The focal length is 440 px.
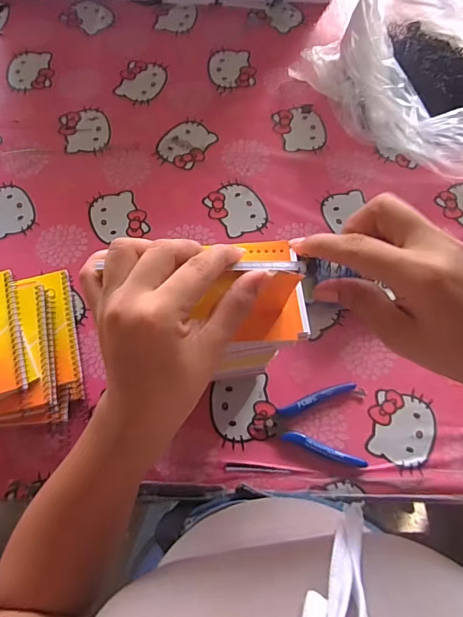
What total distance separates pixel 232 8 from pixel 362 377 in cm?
63.8

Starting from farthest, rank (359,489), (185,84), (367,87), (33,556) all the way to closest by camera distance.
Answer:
(185,84) → (367,87) → (359,489) → (33,556)

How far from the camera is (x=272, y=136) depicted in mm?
634

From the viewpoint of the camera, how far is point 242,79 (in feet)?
2.167

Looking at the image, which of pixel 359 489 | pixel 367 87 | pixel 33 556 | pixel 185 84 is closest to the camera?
pixel 33 556

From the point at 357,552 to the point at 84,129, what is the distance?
1.996 ft

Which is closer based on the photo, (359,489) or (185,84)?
(359,489)

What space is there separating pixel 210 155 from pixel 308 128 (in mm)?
154

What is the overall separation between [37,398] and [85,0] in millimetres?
679

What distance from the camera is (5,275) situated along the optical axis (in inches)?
18.11

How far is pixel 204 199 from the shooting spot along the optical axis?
59.5 centimetres

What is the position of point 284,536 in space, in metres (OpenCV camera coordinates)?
(0.038, 0.165, 0.341)

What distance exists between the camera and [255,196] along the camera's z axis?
1.969ft

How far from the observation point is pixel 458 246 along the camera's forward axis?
9.36 inches

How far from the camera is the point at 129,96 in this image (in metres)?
0.638

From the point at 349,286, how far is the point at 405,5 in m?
0.622

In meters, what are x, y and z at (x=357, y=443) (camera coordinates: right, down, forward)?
(0.138, 0.148, 0.516)

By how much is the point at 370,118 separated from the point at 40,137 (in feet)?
1.584

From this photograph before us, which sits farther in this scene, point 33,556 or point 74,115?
point 74,115

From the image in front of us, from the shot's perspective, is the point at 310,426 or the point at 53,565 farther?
the point at 310,426

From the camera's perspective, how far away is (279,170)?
61.8cm

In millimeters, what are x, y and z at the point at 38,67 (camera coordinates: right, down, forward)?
(-311, -390, 644)

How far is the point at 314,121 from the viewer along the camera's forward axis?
64.2cm
